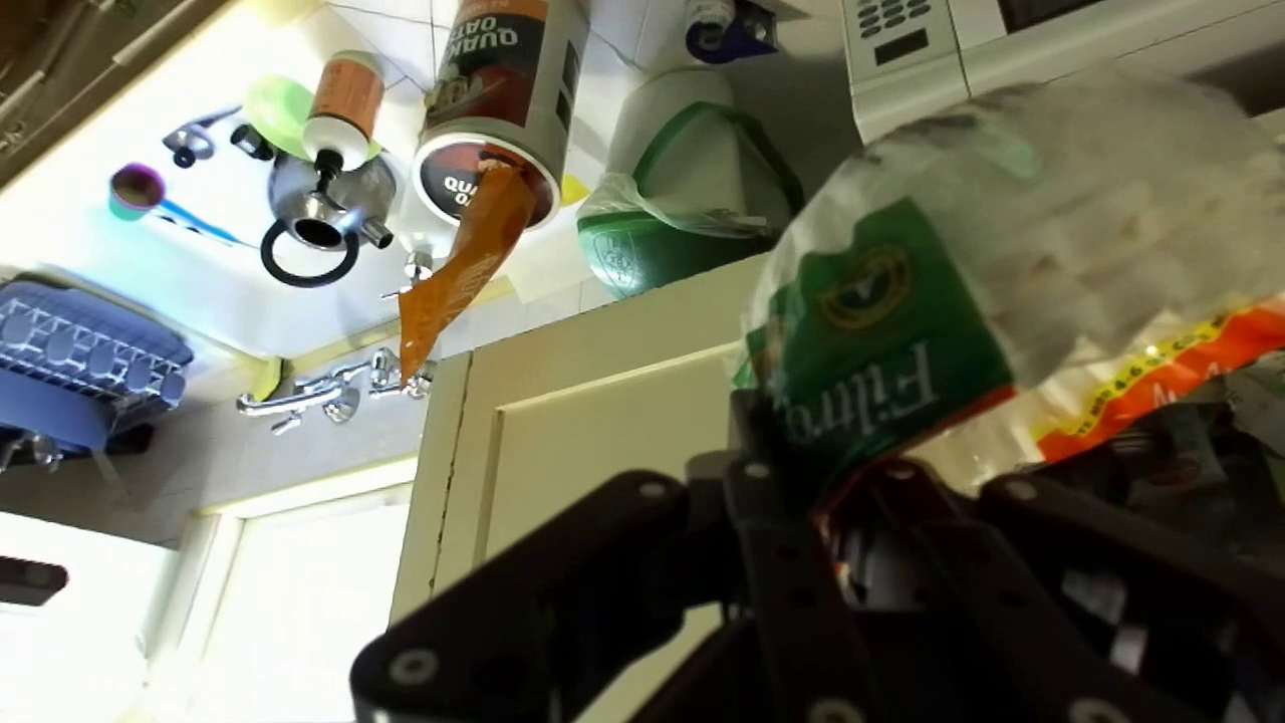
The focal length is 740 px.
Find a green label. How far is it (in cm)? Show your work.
Pixel: (876, 357)
Edges: (770, 393), (965, 287)
Apparent size = √((965 − 770)² + (393 − 287)²) = 222 px
True size ≈ 4.1 cm
Distance from the camera = focal length × true size / apparent size = 740 × 4.1 / 222 = 13.7 cm
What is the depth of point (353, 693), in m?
0.077
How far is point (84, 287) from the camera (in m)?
1.287
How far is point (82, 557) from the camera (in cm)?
134.1
